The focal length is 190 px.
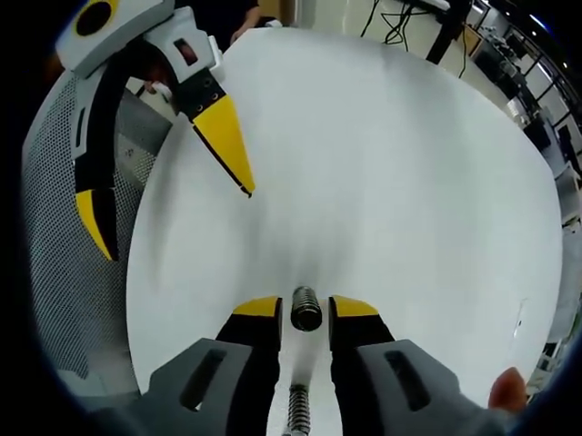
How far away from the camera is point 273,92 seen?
18.4 centimetres

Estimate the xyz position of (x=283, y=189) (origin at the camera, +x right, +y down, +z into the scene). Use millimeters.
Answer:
(-12, -21, 156)

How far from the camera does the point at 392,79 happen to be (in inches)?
7.83

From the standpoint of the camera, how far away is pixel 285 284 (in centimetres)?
13.8

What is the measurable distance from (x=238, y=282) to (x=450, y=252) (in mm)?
196

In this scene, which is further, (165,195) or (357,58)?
(357,58)

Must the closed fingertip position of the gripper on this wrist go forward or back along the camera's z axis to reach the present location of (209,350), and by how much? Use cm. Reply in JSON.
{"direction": "back", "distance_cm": 7.5}

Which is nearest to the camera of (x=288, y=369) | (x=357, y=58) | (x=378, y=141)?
(x=288, y=369)

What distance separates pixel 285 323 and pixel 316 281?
4.2cm

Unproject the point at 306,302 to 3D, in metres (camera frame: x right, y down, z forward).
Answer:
(0.004, 0.048, 0.098)

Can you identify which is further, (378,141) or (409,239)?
(378,141)

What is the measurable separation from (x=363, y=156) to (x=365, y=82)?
0.123m

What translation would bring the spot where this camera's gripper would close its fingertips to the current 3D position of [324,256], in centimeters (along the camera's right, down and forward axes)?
(1.5, -3.1, 1.8)

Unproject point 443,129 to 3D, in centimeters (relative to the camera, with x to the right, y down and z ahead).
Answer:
(18.8, -11.2, 18.0)

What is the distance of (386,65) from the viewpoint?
209 millimetres

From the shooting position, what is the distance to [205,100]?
0.072 metres

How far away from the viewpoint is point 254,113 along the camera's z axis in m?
0.175

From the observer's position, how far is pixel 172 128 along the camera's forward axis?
0.569 feet

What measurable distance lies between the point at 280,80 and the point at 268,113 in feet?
0.200

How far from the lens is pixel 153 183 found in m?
0.157

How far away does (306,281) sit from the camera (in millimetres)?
138

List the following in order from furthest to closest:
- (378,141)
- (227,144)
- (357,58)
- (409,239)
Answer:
1. (357,58)
2. (378,141)
3. (409,239)
4. (227,144)

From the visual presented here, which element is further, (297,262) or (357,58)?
(357,58)

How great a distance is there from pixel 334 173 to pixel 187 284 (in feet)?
0.515

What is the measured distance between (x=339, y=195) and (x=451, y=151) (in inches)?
6.59

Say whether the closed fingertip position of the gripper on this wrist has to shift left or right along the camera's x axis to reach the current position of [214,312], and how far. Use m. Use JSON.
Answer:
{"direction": "left", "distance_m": 0.072}

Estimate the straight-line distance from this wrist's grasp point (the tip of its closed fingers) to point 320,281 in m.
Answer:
0.022
